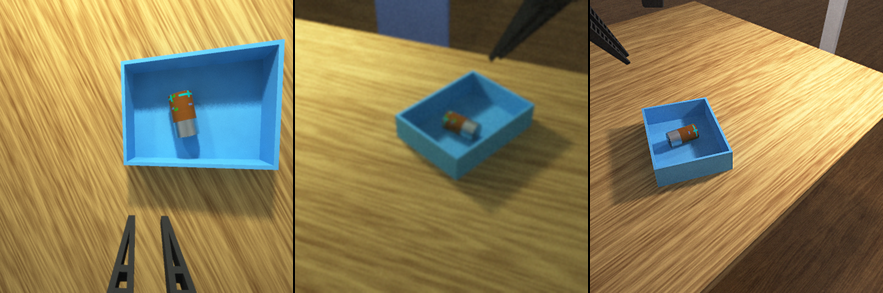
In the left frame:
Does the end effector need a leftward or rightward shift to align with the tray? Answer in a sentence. It's right for the tray.
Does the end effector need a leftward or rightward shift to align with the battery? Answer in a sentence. It's right for the battery.
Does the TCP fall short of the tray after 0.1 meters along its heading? Yes
